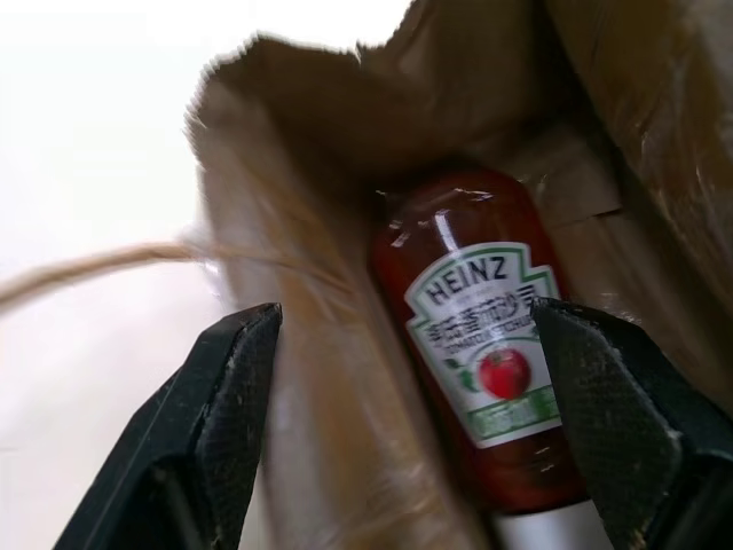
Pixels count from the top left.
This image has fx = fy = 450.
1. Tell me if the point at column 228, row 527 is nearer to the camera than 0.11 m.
Yes.
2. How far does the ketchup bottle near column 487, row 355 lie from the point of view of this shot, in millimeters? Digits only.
117
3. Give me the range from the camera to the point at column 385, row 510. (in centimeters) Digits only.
9.2
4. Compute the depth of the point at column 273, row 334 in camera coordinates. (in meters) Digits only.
0.087
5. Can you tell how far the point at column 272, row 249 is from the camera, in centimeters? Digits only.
9.9
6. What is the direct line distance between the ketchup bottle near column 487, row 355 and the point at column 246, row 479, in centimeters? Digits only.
6.8
